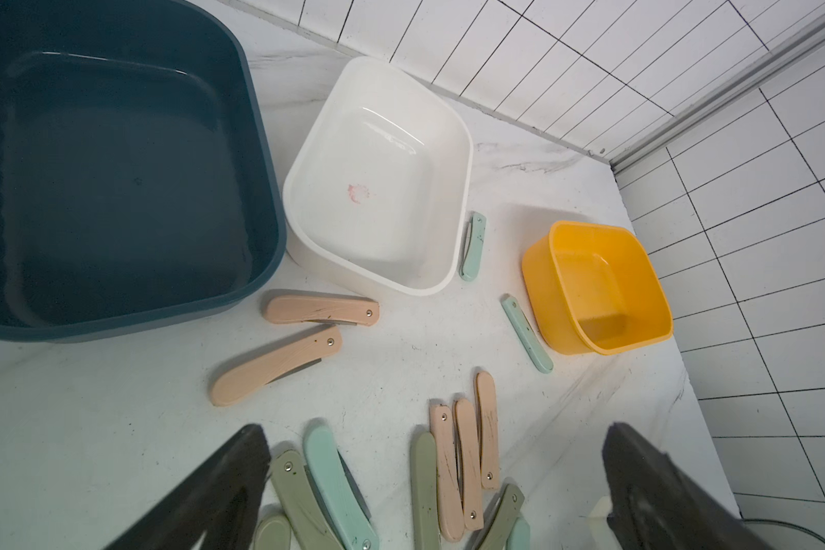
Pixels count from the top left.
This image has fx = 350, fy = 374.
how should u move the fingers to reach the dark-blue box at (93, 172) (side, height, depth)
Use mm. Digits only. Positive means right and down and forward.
-245, -17, 186

